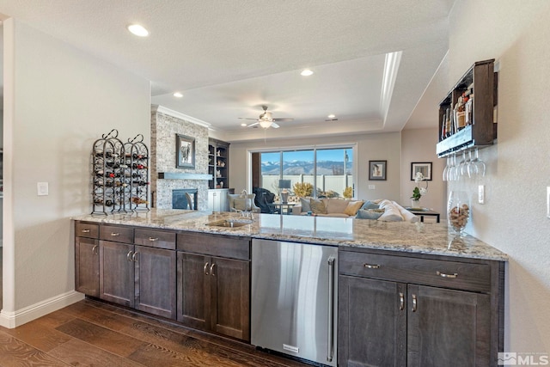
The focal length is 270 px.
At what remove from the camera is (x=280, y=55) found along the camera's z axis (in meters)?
2.80

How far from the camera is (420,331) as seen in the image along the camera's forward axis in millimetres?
1507

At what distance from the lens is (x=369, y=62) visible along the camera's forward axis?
3365mm

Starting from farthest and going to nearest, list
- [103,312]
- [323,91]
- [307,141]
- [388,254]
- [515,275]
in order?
1. [307,141]
2. [323,91]
3. [103,312]
4. [388,254]
5. [515,275]

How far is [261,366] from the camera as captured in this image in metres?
1.81

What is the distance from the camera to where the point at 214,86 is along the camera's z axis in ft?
14.1

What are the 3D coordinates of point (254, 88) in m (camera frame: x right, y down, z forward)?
(-0.33, -1.55, 4.35)

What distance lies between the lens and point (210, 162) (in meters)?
7.93

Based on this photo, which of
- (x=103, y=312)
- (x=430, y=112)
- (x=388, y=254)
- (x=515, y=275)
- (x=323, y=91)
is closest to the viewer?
(x=515, y=275)

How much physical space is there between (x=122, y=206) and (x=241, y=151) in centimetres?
555

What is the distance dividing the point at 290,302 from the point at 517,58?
1817 mm

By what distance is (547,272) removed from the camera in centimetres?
102

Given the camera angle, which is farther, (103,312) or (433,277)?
(103,312)

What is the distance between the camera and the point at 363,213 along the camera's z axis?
348cm

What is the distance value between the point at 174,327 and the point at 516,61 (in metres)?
2.86

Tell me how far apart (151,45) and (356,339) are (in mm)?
3060

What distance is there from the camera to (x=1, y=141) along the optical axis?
5.07 m

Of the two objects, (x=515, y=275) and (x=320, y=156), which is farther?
(x=320, y=156)

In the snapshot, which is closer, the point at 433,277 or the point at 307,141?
the point at 433,277

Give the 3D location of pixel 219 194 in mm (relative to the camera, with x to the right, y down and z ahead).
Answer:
(-1632, 329, 7875)

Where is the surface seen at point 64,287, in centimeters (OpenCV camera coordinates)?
(-212, 104, 269)

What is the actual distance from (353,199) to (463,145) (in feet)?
17.4

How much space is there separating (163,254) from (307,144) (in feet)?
19.8
